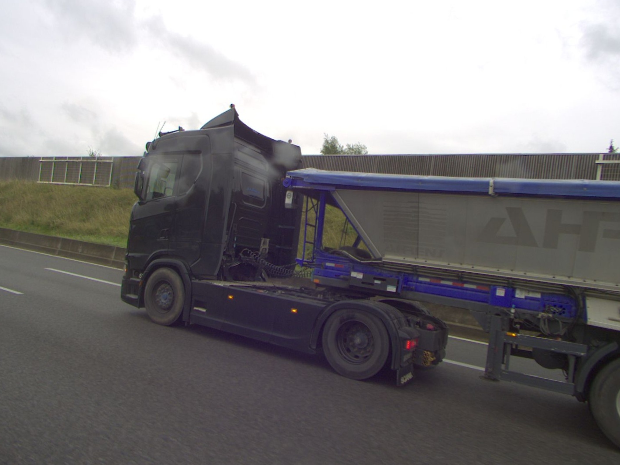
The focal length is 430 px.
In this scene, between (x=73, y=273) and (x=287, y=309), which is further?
(x=73, y=273)

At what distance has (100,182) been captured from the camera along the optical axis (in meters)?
34.7

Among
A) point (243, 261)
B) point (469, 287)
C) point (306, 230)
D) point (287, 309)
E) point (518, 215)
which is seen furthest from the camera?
point (306, 230)

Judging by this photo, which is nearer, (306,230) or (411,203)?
(411,203)

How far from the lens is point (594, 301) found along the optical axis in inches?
206

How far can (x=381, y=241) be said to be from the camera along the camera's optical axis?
745 cm

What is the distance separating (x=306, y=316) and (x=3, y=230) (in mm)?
26601

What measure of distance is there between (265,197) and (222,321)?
207 centimetres

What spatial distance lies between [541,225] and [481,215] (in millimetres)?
668

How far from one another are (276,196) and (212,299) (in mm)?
1982

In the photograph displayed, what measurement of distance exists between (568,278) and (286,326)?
12.1ft

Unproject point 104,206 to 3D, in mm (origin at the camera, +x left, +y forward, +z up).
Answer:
(14167, 28979, 1691)

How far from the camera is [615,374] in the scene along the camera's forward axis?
5193 mm

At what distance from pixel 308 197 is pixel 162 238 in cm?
297

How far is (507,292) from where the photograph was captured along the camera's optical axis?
567cm

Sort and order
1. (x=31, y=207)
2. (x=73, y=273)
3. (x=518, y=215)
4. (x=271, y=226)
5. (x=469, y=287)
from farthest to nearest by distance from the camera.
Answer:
(x=31, y=207) > (x=73, y=273) > (x=271, y=226) > (x=469, y=287) > (x=518, y=215)

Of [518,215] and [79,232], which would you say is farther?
[79,232]

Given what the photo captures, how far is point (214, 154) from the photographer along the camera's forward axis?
7.49 m

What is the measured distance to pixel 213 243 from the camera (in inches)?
283

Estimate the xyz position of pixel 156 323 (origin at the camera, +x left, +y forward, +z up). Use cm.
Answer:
(286, 777, -163)

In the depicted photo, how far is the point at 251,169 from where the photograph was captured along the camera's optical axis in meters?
6.98

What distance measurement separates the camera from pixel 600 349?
4.74m

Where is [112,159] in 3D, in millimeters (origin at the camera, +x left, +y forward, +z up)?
(15800, 33847, 5590)
